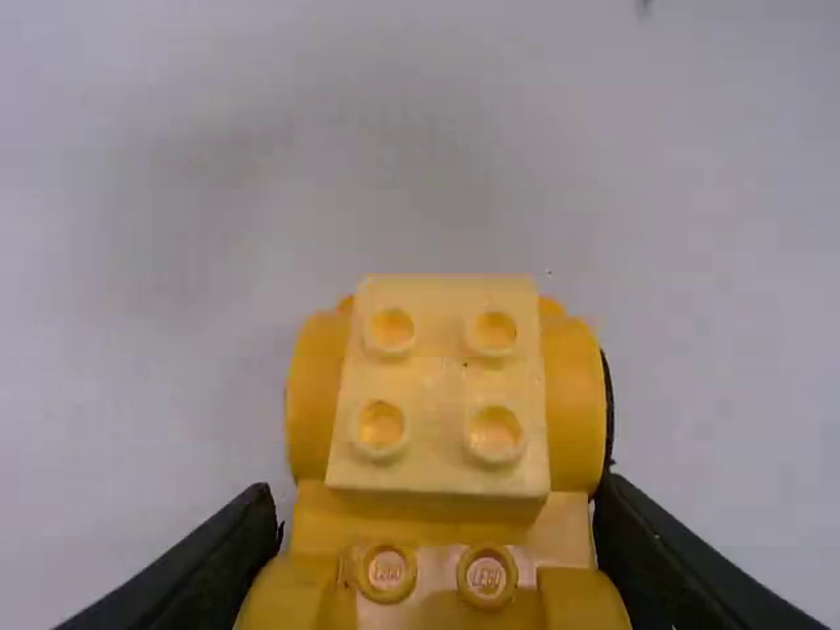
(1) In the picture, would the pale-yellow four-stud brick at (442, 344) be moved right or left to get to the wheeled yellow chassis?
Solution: right
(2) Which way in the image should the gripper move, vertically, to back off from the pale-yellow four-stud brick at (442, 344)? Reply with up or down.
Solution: down
